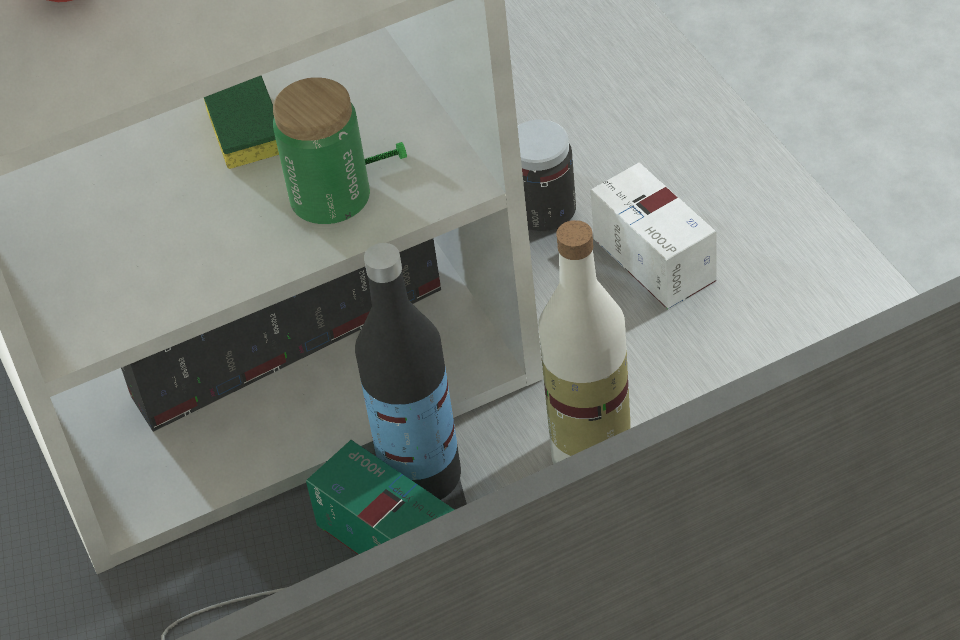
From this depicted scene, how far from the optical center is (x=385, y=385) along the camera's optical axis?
182.5 centimetres

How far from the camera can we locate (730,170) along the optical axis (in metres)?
2.208

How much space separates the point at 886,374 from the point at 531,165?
26.81 inches

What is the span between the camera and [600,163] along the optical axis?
223.2 cm

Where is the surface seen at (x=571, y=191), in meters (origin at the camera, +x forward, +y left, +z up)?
(2.150, -0.094, 0.132)

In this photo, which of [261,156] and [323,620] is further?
[261,156]

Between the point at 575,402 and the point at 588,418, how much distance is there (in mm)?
24

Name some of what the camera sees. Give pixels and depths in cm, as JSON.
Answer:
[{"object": "bolt", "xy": [397, 151], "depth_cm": 187.3}, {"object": "bottle", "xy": [405, 381], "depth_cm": 181.9}]

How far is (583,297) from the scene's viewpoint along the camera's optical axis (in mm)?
1792

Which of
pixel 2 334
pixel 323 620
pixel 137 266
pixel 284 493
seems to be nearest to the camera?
pixel 323 620

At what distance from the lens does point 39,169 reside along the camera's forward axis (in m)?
1.911

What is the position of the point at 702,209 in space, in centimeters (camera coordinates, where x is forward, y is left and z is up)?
(217.5, -23.0, 11.4)

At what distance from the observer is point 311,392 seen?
2.033m

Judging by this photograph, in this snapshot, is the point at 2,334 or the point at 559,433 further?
the point at 559,433

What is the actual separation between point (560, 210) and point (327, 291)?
278 mm

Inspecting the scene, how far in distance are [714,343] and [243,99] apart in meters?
0.518

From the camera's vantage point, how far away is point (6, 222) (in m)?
1.869

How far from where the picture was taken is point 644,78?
2.313 meters
